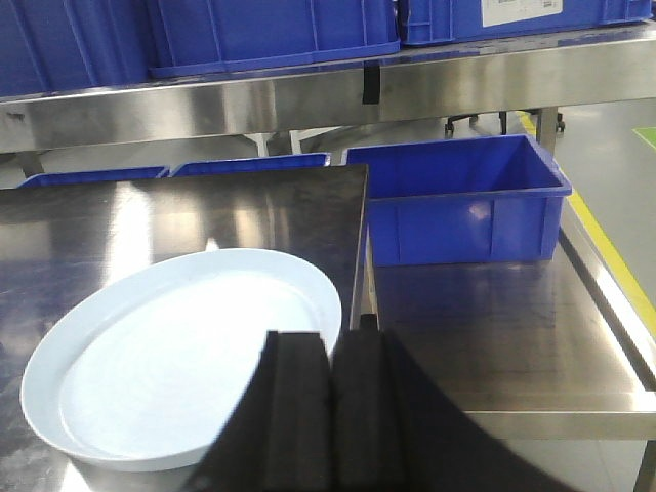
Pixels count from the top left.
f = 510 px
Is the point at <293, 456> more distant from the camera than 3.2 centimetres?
yep
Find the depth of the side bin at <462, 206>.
approx. 105.4 centimetres
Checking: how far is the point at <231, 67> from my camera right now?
approx. 70.5 centimetres
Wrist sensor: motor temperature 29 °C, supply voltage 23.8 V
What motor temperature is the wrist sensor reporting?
29 °C
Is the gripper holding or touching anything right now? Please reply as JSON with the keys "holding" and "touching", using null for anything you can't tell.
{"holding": null, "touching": null}
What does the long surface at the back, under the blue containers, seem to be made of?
Shiny metal, perhaps stainless steel
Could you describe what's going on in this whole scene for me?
A shiny work surface holds a large, smooth white oval dish or tray, with a dark, blurry gripper in front of it at the bottom of the view. Several blue bins sit behind and beyond it, some on another metal surface at the back. A yellow line runs along the floor on the right.
